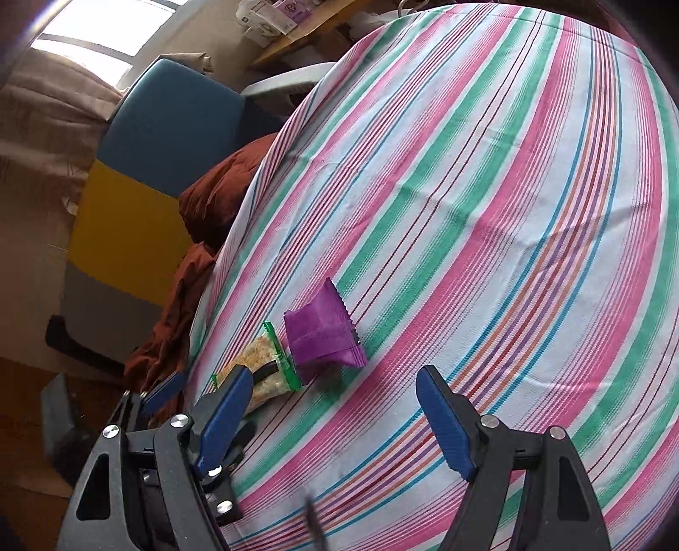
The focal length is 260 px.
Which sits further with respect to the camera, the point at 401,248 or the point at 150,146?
the point at 150,146

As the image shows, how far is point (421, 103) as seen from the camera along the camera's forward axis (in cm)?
17.5

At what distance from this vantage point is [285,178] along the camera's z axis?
26.7cm

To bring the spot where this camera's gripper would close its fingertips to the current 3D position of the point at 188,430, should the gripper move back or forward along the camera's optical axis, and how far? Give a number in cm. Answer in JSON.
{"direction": "back", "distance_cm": 6.0}

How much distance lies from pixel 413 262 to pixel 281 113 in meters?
0.759

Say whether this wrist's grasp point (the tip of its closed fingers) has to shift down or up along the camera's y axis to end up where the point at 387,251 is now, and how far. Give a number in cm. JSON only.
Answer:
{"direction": "up", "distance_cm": 6.6}

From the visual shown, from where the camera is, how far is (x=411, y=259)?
0.158 meters

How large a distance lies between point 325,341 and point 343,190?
5.12 inches

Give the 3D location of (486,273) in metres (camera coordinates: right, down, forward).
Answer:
(0.085, -0.013, 0.126)

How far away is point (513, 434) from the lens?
0.202 feet

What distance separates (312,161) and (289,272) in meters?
0.121

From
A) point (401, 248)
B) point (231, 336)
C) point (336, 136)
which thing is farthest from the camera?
point (231, 336)

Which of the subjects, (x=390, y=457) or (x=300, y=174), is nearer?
(x=390, y=457)

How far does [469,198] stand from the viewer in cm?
14.0

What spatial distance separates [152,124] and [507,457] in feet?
2.990

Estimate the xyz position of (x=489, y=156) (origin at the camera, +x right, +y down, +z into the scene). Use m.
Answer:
(0.104, -0.094, 0.133)

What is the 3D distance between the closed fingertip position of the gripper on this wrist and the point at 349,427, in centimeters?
5.9

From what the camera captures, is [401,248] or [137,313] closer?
[401,248]

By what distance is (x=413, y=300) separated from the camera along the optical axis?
0.152 m

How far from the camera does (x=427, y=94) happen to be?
0.567 feet

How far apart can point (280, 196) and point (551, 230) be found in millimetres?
250

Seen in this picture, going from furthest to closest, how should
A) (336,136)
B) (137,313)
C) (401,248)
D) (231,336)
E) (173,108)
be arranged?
(137,313) > (173,108) > (231,336) > (336,136) > (401,248)

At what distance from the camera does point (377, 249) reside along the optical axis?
0.176 m

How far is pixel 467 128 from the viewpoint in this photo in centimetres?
14.6

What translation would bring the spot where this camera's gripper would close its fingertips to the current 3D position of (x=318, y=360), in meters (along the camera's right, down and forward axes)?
(-0.011, 0.002, 0.024)

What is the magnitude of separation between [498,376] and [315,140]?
10.92 inches

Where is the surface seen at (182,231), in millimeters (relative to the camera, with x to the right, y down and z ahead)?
(-479, -205, 707)
